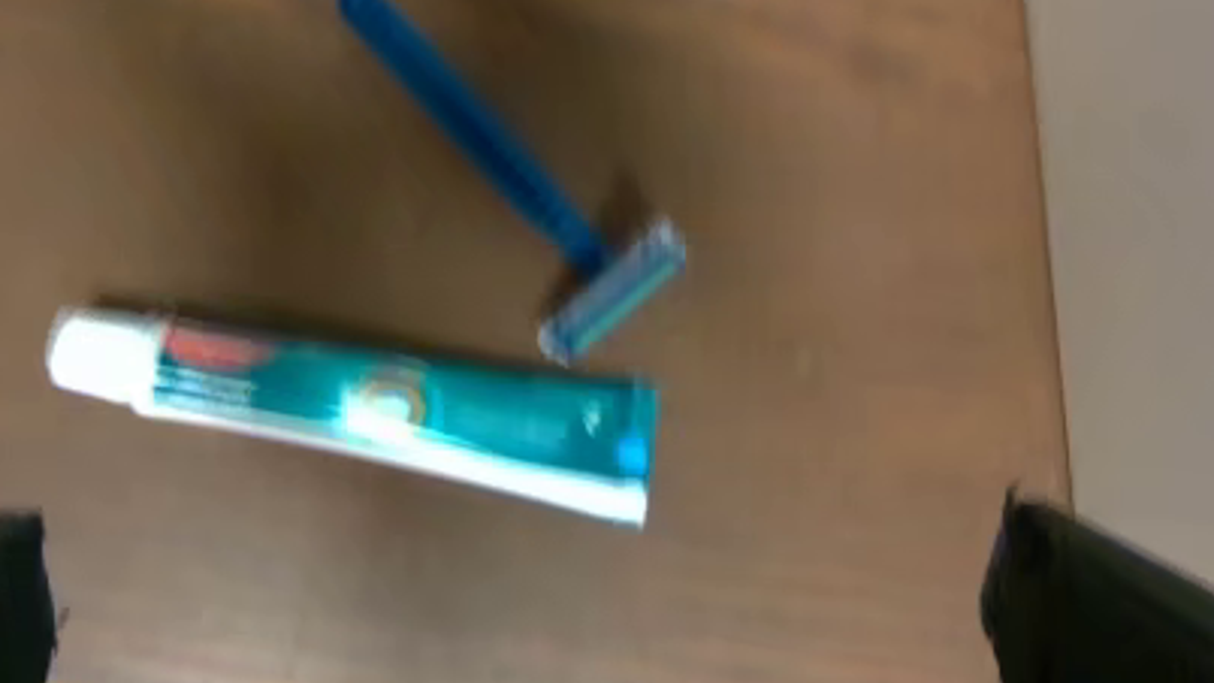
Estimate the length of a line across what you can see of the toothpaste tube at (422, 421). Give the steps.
Actual size ≈ 15.0 cm
Edges: (48, 368), (649, 454)
Apparent size = sqrt((649 - 48)^2 + (454 - 368)^2) = 607 px
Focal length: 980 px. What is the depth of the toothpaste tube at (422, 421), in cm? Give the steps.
Depth = focal length * actual size / apparent size = 980 * 15.0 / 607 = 24.2 cm
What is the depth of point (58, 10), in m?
0.262
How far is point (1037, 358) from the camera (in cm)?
27.3
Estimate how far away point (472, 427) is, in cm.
24.0
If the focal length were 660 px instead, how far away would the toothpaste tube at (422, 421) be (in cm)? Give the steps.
Depth = focal length * actual size / apparent size = 660 * 15.0 / 607 = 16.3 cm
